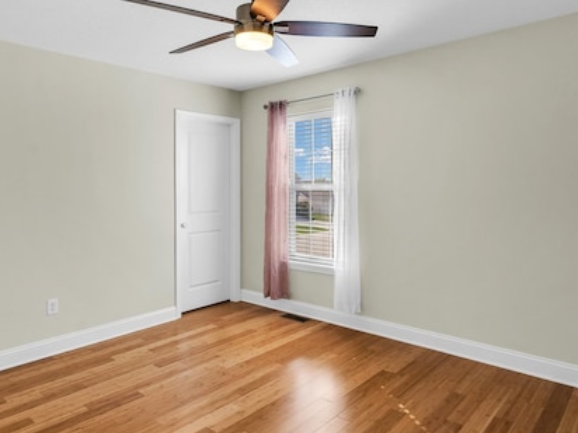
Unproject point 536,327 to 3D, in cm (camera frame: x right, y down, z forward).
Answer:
(178, 80, 305)

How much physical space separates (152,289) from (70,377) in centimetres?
127

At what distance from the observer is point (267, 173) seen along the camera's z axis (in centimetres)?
476

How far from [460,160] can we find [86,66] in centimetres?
331

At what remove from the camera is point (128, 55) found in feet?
12.2

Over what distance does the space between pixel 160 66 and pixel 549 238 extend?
11.8 feet

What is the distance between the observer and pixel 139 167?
14.0 feet

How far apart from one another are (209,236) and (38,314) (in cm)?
191

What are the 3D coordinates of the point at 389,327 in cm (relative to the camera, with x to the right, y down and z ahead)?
(91, 100, 388)

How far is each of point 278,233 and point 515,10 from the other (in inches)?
116

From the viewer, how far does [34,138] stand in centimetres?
356

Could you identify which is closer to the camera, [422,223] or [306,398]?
[306,398]

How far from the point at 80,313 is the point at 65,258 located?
1.67 feet

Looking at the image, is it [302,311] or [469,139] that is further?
[302,311]

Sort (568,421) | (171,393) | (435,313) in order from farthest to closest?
(435,313) → (171,393) → (568,421)

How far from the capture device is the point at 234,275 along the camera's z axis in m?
5.24

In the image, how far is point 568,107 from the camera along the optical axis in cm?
284

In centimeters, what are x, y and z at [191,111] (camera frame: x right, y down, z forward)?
(-105, -114, 468)

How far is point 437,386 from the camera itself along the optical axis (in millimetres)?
2957

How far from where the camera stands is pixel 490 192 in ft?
10.6

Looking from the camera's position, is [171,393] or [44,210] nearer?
[171,393]

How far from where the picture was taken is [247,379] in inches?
124

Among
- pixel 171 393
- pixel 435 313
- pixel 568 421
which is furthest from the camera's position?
pixel 435 313
